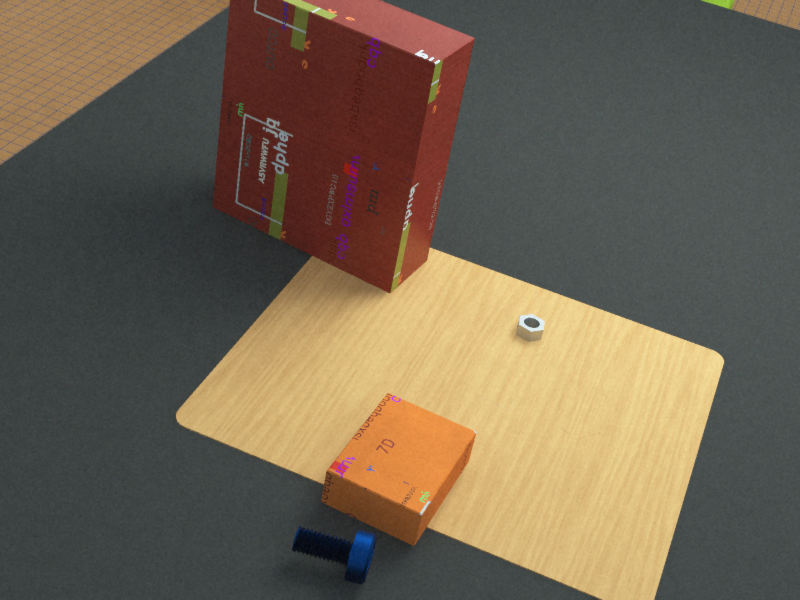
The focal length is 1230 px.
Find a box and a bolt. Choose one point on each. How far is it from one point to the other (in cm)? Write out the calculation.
Box: pixel (339, 129), depth: about 90.6 cm
Bolt: pixel (339, 551), depth: about 71.9 cm
Gap in the image plane: about 27.2 cm
Depth gap = 90.6 - 71.9 = 18.7 cm
Straight-line distance = sqrt(gap in the image plane^2 + depth gap^2) = sqrt(27.2^2 + 18.7^2) = 33.0 cm
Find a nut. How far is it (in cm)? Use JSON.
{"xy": [530, 327], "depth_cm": 93.4}
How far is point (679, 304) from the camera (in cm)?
101.1
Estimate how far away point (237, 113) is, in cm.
94.9
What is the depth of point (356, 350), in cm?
89.5
